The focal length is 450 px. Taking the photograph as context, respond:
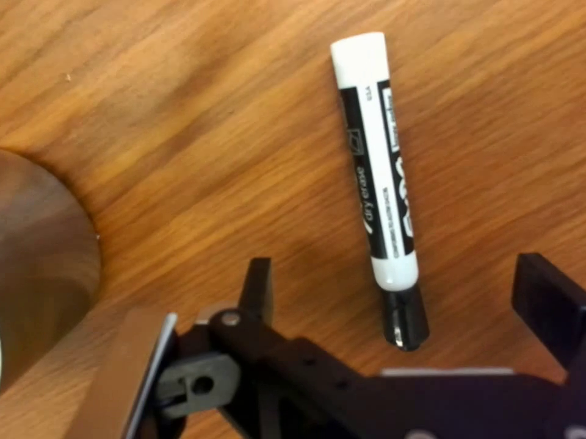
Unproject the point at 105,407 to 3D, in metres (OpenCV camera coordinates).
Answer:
(-0.034, 0.034, 0.083)

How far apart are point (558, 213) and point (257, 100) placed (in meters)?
0.128

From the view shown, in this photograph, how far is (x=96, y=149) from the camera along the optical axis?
188mm

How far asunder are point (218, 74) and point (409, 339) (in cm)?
13.3

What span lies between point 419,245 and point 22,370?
15.1 centimetres

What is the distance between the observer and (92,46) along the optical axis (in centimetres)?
17.7

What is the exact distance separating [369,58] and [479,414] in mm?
121

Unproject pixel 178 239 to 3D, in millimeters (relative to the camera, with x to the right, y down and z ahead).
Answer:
(-49, 9, 196)

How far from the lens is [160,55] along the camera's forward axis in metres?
0.175

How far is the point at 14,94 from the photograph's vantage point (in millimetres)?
186

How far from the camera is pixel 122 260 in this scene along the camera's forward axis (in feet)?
0.662

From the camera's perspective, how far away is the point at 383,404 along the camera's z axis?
77 mm

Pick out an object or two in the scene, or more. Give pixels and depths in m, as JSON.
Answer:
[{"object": "black marker", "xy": [379, 177], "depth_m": 0.167}]

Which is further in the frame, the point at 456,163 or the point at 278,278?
the point at 278,278

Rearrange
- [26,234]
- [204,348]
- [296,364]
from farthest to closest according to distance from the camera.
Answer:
[26,234] > [204,348] > [296,364]

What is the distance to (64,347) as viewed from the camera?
218 mm

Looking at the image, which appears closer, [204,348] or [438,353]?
[204,348]

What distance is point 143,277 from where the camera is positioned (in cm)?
20.3
